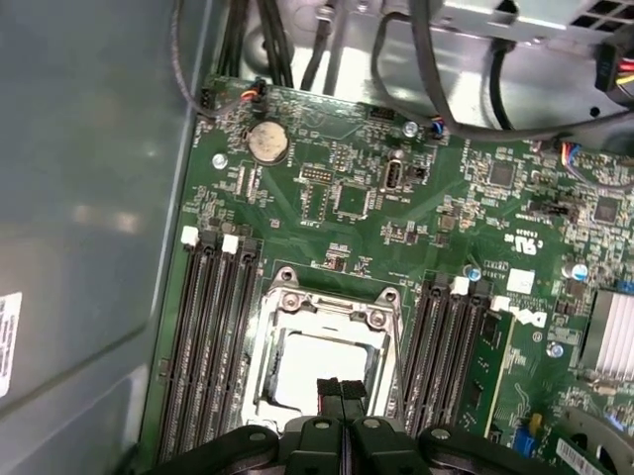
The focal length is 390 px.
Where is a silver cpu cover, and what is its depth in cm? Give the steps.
Pixel: (313, 335)
Endpoints: (254, 344), (394, 370)
Size in the image = √((394 - 254)² + (370 - 344)²) = 142 px
Real size ≈ 7.6 cm
Distance = focal length · real size / size in the image = 390 · 7.6 / 142 = 20.9 cm
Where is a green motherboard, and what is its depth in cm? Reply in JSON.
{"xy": [349, 195], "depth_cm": 20.6}
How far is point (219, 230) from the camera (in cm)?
20.8
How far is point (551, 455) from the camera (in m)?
0.185
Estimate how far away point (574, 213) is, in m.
0.202
